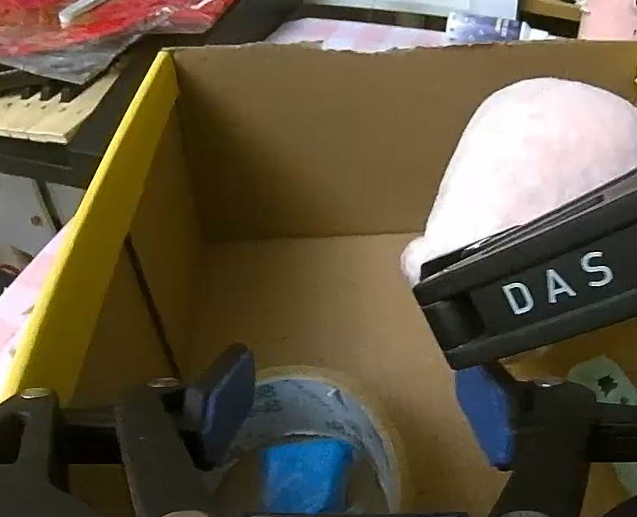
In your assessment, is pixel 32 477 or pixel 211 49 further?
pixel 211 49

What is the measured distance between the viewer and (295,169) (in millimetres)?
284

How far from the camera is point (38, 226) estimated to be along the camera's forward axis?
1112mm

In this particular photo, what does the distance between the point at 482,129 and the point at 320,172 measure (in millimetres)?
116

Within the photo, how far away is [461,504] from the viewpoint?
202 millimetres

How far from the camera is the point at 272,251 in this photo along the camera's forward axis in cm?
30.9

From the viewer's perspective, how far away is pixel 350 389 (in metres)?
0.20

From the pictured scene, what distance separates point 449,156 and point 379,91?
5.1cm

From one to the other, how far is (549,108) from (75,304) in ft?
0.51

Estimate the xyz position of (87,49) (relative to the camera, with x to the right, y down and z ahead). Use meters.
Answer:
(-0.184, -0.160, 0.410)

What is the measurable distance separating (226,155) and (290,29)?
12.96 inches

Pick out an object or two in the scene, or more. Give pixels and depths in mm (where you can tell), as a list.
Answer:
- open cardboard box [278, 115]: 263 mm
- crumpled blue wrapper [309, 473]

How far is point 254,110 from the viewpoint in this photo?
262 mm

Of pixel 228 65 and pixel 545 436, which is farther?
pixel 228 65

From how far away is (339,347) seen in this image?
0.26 meters

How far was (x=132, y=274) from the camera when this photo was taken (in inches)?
7.84

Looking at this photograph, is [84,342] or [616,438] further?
[84,342]

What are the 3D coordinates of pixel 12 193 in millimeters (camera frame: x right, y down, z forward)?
(-632, -122, 1075)
